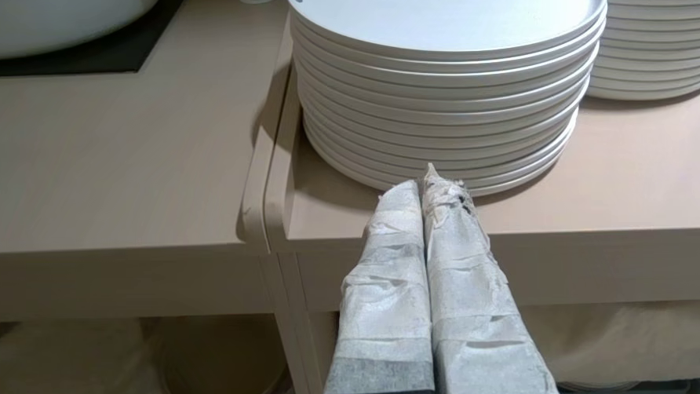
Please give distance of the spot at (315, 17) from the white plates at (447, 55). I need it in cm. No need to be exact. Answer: Around 11 centimetres, point to point.
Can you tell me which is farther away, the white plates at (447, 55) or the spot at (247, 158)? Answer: I think the spot at (247, 158).
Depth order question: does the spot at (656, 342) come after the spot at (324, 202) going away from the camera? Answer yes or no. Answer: yes
